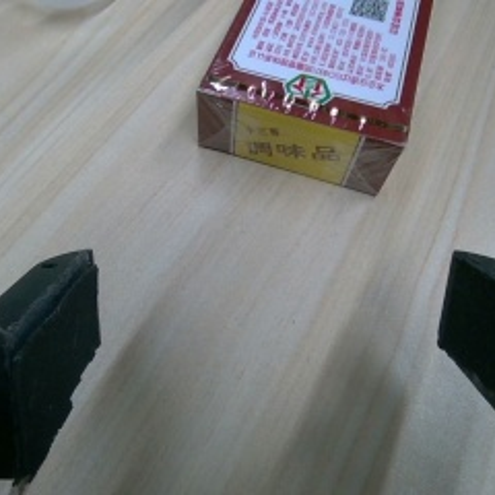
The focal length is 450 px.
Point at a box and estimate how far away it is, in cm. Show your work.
Position in the image: (308, 87)
Endpoints: (212, 63), (413, 99)
Size in the image = √((413 - 212)² + (99 - 63)²) = 204 px
Physical size ≈ 5.8 cm
Distance = focal length · physical size / size in the image = 450 · 5.8 / 204 = 12.8 cm
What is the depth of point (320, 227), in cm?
13.3
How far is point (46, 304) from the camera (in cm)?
7.1
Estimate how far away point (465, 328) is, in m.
0.087
